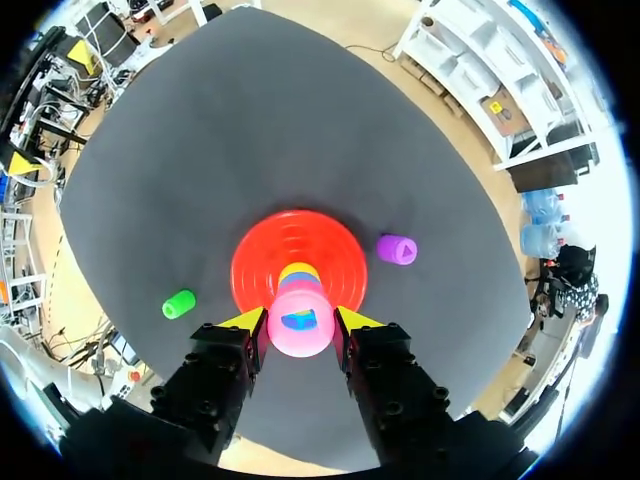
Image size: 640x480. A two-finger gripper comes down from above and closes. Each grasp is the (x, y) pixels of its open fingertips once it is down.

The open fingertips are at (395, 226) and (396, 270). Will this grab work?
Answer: Yes

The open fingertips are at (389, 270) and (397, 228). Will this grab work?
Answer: Yes

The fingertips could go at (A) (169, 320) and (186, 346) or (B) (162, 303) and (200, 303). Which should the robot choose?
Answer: B

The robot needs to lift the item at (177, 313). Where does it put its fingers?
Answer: [[172, 288], [190, 317]]

